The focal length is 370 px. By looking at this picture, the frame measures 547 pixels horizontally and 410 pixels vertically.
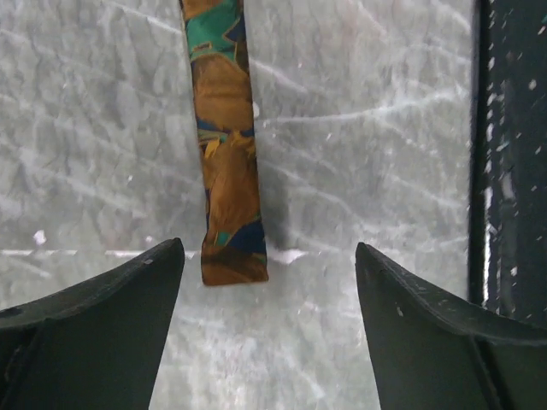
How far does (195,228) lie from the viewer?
0.710ft

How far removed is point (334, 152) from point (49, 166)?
16.4 cm

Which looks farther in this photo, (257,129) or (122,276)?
(257,129)

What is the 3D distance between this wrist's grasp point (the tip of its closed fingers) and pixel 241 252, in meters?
0.034

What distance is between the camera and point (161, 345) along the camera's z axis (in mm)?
125

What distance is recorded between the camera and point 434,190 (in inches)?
8.84

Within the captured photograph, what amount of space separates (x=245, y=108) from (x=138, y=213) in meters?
0.086

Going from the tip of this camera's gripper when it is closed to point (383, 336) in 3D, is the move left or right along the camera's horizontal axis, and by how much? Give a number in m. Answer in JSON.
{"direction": "right", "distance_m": 0.034}

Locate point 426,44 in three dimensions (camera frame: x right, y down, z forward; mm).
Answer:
(94, -99, 224)

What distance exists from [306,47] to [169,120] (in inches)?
3.62

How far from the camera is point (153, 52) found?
215 millimetres

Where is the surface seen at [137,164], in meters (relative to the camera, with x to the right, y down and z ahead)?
(-0.078, -0.023, 0.214)

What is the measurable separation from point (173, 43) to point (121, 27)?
1.19 inches

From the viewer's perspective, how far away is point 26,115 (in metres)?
0.211

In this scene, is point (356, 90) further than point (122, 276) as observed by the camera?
Yes

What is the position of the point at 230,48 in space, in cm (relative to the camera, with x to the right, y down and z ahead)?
(-2.3, -8.5, 20.2)

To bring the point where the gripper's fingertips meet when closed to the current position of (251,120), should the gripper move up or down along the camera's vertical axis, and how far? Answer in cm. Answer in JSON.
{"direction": "up", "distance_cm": 6.5}

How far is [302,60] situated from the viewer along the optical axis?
22.0 cm

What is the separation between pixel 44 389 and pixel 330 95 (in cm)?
19.8

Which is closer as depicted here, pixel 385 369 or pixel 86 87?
pixel 385 369

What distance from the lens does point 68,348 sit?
7.3cm

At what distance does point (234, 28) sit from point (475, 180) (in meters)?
0.170

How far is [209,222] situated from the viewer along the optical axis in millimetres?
193

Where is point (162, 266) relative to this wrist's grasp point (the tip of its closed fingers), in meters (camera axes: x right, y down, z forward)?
(-0.036, 0.003, -0.023)

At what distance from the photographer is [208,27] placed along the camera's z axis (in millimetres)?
202
